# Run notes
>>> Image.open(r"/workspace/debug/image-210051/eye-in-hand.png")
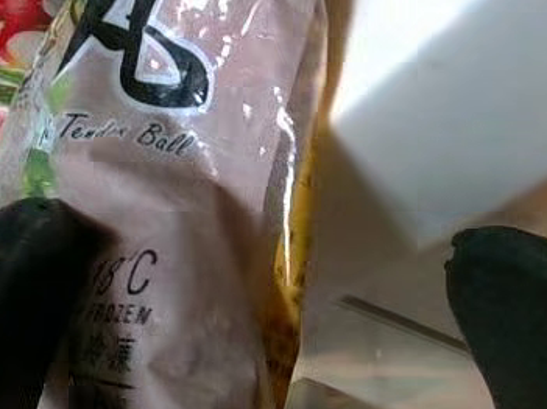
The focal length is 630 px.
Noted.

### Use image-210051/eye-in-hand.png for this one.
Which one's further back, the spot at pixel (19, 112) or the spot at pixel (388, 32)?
the spot at pixel (19, 112)

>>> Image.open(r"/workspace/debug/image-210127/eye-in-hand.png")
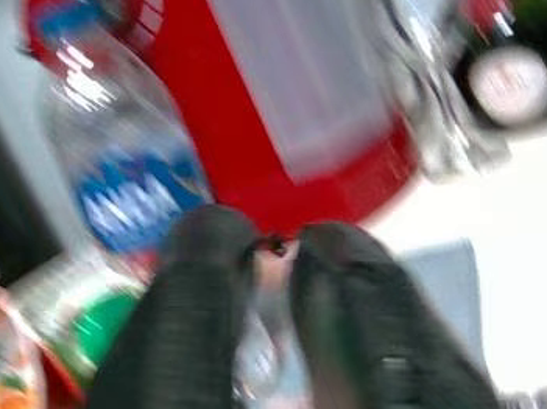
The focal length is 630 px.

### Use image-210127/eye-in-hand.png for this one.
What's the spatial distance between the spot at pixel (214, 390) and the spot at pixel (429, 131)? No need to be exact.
498 mm

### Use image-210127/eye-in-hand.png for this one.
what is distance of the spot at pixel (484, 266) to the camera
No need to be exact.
366 mm

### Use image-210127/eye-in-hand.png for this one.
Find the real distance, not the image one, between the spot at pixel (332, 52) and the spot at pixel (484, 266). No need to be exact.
207 mm

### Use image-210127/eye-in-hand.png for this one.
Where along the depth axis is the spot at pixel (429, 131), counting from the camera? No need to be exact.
535 mm

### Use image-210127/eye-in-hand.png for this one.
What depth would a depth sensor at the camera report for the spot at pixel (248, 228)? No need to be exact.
96 mm

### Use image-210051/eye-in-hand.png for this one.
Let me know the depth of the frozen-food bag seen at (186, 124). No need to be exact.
94 mm

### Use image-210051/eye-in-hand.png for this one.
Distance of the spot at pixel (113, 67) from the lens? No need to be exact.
102 mm

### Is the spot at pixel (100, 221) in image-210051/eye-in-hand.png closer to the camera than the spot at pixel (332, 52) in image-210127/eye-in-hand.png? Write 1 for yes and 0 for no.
1

